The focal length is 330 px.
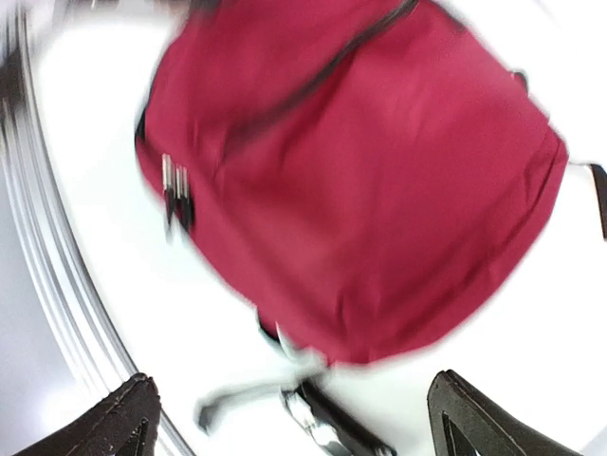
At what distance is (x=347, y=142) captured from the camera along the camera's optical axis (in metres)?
0.209

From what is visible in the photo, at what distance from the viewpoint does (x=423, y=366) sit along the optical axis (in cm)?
29.0

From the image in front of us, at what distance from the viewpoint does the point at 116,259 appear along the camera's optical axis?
332 mm

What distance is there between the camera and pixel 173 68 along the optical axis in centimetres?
23.5

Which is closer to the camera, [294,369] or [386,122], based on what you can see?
[386,122]

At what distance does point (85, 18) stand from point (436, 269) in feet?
1.901

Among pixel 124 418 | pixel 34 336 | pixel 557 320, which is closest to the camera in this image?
pixel 124 418

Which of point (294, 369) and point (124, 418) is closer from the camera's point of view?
point (124, 418)

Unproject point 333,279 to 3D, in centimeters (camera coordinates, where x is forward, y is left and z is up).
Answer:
(20.6, -2.3, -3.2)

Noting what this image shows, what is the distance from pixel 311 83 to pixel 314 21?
6.0 centimetres

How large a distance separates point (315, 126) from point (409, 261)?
11.0cm

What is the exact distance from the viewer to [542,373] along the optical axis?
0.272 m

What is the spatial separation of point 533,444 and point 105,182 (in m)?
0.414

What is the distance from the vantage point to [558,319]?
27.4cm

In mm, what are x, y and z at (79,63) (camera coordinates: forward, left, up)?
(359, 315, 239)

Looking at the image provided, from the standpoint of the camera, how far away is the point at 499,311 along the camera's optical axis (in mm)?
284

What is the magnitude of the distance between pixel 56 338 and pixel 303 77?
1.343 feet

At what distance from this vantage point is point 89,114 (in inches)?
13.73

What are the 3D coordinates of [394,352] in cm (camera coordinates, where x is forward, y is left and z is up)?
(20.9, -6.7, -8.6)

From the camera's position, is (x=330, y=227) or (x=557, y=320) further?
(x=557, y=320)

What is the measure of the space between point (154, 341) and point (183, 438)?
123 mm

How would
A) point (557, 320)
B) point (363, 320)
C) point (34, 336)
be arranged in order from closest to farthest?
point (363, 320) → point (557, 320) → point (34, 336)

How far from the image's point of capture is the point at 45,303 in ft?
1.067
